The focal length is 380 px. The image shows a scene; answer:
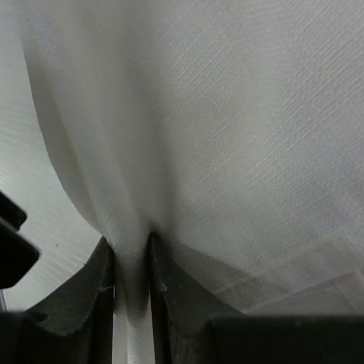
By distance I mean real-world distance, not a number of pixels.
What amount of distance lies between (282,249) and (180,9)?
0.078m

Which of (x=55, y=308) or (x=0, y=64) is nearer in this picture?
(x=55, y=308)

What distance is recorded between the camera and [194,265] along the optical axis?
143 mm

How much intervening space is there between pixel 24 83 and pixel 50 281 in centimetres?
12.4

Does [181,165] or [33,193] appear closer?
[181,165]

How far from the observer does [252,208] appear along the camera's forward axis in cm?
12.0

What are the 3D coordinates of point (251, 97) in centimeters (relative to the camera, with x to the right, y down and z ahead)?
(1.9, -2.4, 11.1)

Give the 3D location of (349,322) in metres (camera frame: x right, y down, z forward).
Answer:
(0.015, 0.013, 0.036)

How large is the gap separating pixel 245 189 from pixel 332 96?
36 mm

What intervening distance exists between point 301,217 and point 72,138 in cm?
9.0

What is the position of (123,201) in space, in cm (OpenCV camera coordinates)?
(-2.3, 0.8, 14.3)

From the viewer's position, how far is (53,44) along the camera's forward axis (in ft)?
0.423

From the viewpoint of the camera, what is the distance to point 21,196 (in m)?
0.215

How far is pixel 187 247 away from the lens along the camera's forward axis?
14.2 centimetres

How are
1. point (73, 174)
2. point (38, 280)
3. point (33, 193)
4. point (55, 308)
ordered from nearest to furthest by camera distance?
1. point (55, 308)
2. point (73, 174)
3. point (33, 193)
4. point (38, 280)

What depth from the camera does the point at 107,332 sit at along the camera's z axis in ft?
0.290

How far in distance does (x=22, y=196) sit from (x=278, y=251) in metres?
0.155

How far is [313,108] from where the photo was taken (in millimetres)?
100

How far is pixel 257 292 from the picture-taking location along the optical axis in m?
0.128

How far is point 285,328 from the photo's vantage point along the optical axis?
0.034 metres

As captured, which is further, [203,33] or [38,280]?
[38,280]

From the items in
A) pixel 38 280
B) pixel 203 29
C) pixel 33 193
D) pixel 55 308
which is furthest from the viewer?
pixel 38 280

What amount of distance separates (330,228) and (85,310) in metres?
0.067
